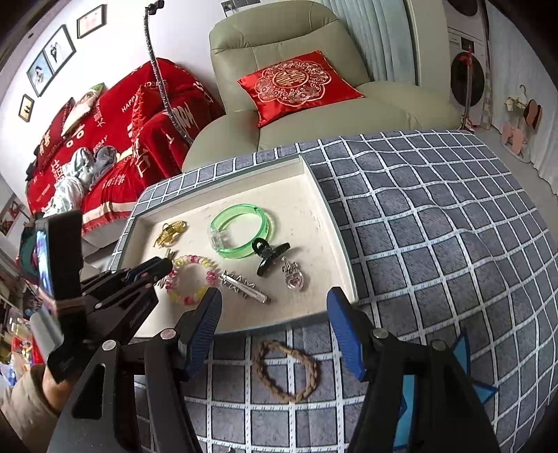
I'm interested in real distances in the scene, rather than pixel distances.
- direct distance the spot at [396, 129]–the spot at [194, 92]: 114.5 cm
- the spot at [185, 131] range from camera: 73.0 cm
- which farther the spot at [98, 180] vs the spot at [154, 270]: the spot at [98, 180]
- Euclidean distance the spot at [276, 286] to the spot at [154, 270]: 12.9 cm
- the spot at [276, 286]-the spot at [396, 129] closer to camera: the spot at [276, 286]
